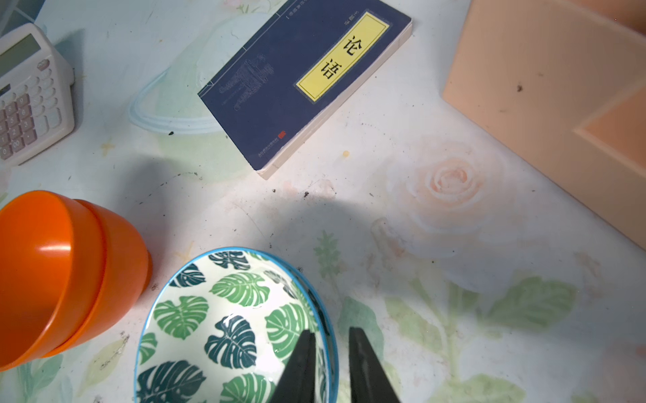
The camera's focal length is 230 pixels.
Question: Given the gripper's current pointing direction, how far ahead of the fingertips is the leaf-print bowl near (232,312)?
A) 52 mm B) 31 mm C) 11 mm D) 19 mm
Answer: A

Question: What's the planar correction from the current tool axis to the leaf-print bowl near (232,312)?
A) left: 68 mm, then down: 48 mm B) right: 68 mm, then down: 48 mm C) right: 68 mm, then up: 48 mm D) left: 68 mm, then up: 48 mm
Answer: A

